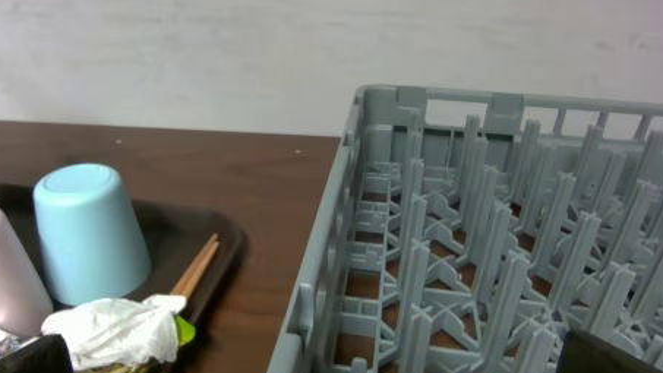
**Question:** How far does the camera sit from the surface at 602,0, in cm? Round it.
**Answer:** Looks like 52 cm.

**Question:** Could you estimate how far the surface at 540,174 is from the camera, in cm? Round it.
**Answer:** Maybe 45 cm.

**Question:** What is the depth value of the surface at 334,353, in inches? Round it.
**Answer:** I'd estimate 12 in.

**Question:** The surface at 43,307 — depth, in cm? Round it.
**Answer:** 29 cm from the camera.

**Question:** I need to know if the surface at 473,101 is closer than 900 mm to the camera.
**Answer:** Yes.

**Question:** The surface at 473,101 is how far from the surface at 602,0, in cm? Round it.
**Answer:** Approximately 20 cm.

